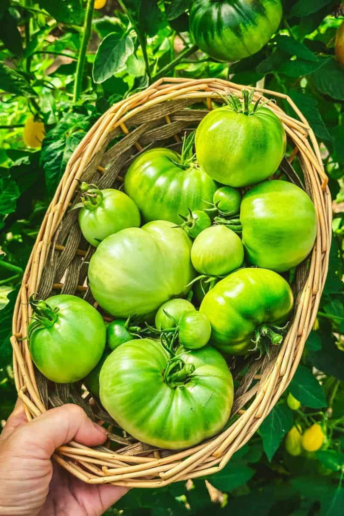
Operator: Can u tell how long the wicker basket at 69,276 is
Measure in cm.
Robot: approximately 34 cm
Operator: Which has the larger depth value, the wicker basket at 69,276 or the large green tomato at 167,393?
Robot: the wicker basket
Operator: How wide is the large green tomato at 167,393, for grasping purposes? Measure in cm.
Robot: approximately 10 cm
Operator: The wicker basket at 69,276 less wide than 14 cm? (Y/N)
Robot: N
